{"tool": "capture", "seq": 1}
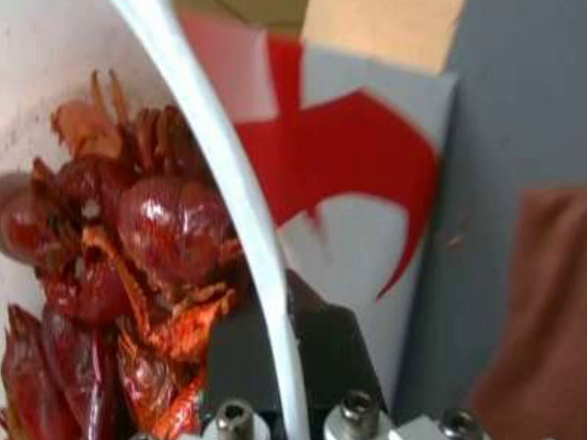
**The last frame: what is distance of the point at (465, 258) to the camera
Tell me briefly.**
Maybe 35.3 centimetres.

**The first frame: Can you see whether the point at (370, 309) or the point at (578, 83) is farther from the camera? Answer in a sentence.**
The point at (370, 309) is the more distant one.

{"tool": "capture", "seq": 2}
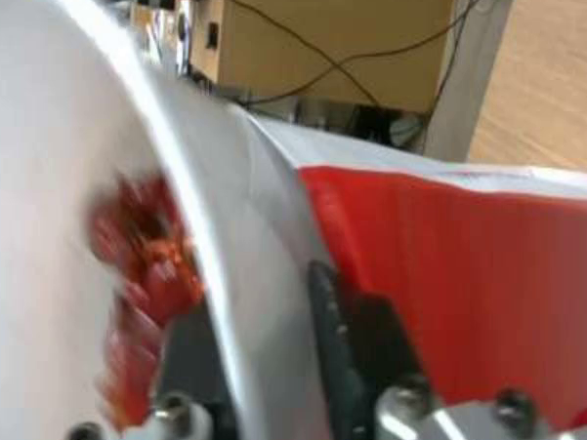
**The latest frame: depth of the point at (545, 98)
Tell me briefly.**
Maybe 40.8 centimetres.

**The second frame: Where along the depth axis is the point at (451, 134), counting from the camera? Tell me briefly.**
164.1 centimetres from the camera.

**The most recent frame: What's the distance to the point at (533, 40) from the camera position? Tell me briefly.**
Approximately 42.4 centimetres.

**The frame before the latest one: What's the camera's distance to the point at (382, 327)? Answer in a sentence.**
It's 37.0 centimetres away.

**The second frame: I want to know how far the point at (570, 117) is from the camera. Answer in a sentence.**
The point at (570, 117) sits about 38.7 centimetres away.

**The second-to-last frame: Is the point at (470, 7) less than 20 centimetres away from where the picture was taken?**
no

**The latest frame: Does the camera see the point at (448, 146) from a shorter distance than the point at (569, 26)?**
no

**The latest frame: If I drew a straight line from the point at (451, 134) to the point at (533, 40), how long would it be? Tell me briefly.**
approx 126.0 centimetres

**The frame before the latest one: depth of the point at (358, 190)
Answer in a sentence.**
Its depth is about 33.3 centimetres.

